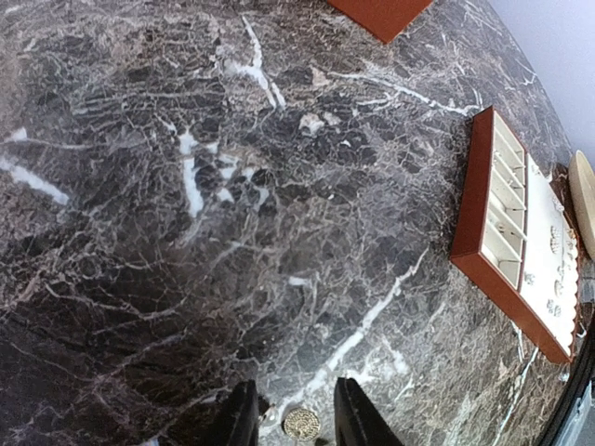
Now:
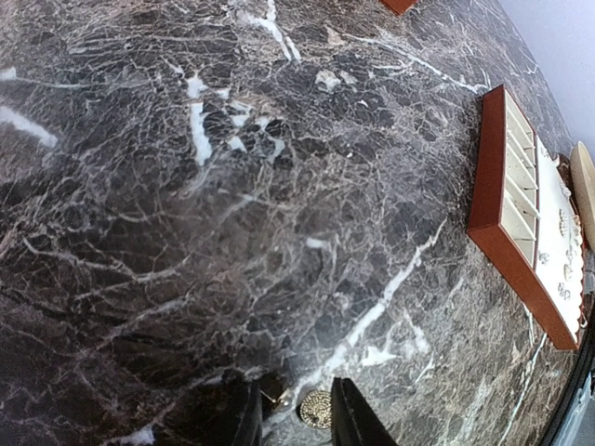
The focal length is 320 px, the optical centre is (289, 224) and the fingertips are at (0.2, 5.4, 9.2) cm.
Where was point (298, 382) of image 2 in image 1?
[282, 401]
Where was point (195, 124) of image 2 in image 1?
[188, 180]
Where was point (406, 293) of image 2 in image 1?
[385, 321]
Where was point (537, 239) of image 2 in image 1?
[523, 260]
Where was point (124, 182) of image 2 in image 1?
[128, 235]
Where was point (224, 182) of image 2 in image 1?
[214, 231]
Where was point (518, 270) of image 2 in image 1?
[502, 292]
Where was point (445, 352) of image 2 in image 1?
[425, 372]
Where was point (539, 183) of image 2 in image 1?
[528, 203]
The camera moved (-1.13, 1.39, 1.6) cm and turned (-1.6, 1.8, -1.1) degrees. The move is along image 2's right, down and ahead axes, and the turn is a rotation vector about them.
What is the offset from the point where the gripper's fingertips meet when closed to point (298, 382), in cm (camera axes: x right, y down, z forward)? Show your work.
Same point in image 1: (282, 401)
Lens distortion: too large to triangulate
Depth by eye ~ 10.7 cm
Right of the camera ~ 0.3 cm
Down from the camera ~ 5.8 cm
Offset = (right, down, depth) - fingertips = (0.3, 5.8, 10.7) - (0.2, 5.4, 9.2) = (0.1, 0.4, 1.5) cm
Is that point where the fingertips would close? maybe
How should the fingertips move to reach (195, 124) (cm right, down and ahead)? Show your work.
Same point in image 1: (188, 180)
Lens distortion: too large to triangulate
Depth by eye ~ 11.1 cm
Right of the camera ~ -3.5 cm
Down from the camera ~ -3.7 cm
Offset = (right, down, depth) - fingertips = (-3.5, -3.7, 11.1) - (0.2, 5.4, 9.2) = (-3.7, -9.1, 1.9) cm
Is that point where the fingertips would close? no
